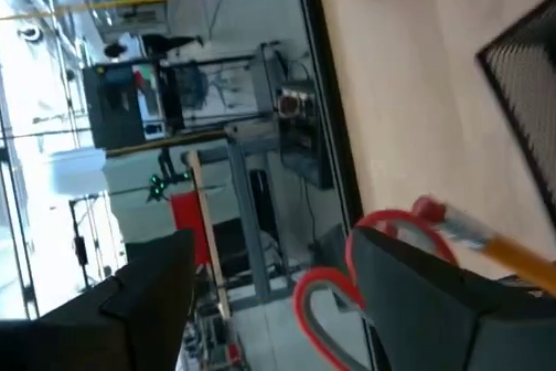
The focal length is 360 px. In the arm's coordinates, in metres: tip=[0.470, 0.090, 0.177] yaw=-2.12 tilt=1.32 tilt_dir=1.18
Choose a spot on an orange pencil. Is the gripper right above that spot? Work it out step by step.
Orange pencil: at (516, 256)
Where the gripper would land: right of the image
Gap right in the image ≈ 0.023 m (as if seen from straight overhead; perspective puts the point's pixel left of the landing spot)
Gap up in the image ≈ -0.003 m
Image right, in the arm's axes = (cos(yaw), sin(yaw)) = (cos(-2.12), sin(-2.12)) = (-0.522, -0.853)
Image up, in the arm's axes = (-sin(yaw), cos(yaw)) = (0.853, -0.522)
Move = gap right * image right + gap up * image up = 0.023 * (-0.522, -0.853) + (-0.003) * (0.853, -0.522) = (-0.015, -0.018) m
Goal = tip + move = (0.470, 0.090) + (-0.015, -0.018) = (0.455, 0.072) m
Distance to move = sqrt((-0.015)^2 + (-0.018)^2) = 0.023 m
Lined up (within 0.02 m)? 0.023 >= 0.02, so no
